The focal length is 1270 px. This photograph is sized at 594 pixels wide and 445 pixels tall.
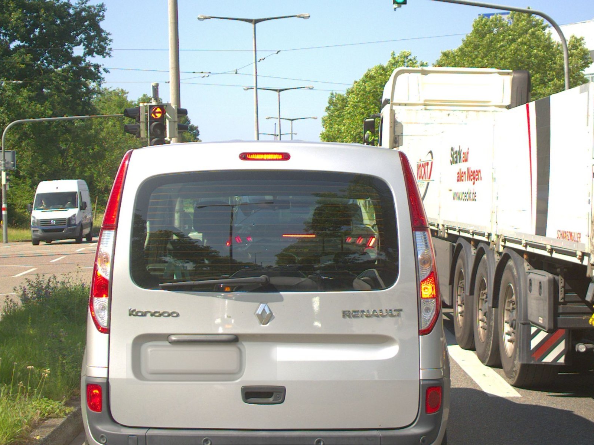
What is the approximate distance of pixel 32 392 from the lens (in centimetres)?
863

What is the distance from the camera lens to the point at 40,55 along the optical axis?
6909 cm

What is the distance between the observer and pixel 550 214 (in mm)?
8906

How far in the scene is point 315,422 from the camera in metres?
5.68

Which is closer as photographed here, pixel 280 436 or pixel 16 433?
pixel 280 436

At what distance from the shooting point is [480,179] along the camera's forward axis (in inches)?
470

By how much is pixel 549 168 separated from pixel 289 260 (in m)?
3.68

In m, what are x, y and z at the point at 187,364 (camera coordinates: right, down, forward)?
(-0.50, 0.64, 5.76)

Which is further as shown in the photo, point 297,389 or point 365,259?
point 365,259

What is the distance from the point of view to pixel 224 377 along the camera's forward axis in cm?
572

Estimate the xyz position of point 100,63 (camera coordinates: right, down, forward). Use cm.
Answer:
(-1165, -936, 7537)

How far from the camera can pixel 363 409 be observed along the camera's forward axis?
18.8ft

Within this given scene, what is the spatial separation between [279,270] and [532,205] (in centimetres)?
411

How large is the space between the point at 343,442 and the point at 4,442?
2063mm

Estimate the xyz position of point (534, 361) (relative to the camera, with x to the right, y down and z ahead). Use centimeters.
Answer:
(175, 102, 940)

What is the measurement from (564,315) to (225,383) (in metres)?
3.61

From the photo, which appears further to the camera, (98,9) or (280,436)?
(98,9)

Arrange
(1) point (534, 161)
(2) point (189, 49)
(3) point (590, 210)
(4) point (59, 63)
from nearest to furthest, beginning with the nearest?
(3) point (590, 210), (1) point (534, 161), (2) point (189, 49), (4) point (59, 63)

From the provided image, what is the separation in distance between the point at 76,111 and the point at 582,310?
209ft

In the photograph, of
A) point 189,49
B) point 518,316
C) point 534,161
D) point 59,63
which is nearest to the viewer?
point 534,161

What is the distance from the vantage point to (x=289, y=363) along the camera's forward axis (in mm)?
5707

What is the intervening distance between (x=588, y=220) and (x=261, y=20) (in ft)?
176

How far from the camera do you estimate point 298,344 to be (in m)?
5.71
